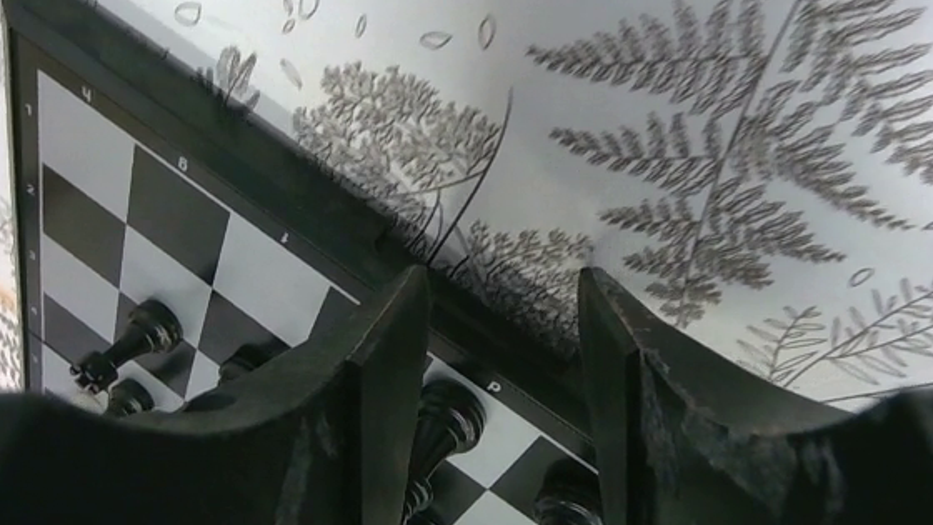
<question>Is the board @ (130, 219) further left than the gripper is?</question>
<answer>yes</answer>
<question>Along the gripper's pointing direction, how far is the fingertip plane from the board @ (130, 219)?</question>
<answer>0.034 m more.</answer>
